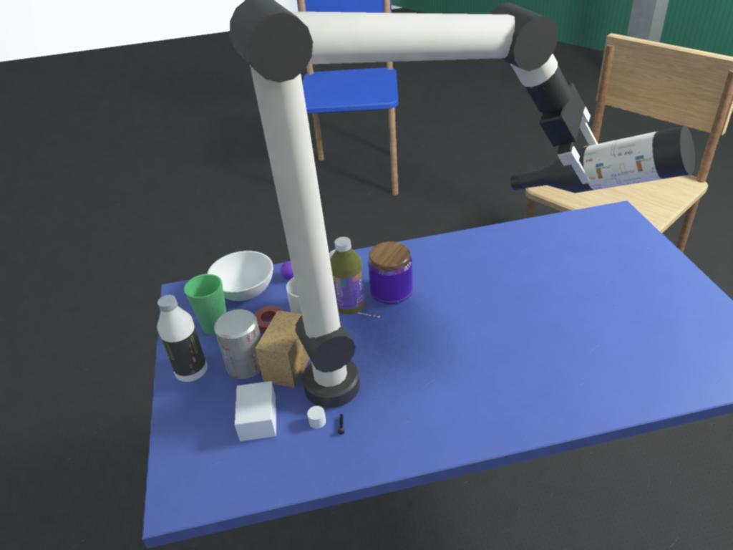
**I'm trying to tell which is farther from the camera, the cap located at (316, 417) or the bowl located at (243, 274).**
the bowl

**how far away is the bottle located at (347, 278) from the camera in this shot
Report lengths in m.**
1.18m

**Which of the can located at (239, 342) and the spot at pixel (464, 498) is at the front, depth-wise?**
the can located at (239, 342)

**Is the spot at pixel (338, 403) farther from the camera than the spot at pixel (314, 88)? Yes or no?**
no

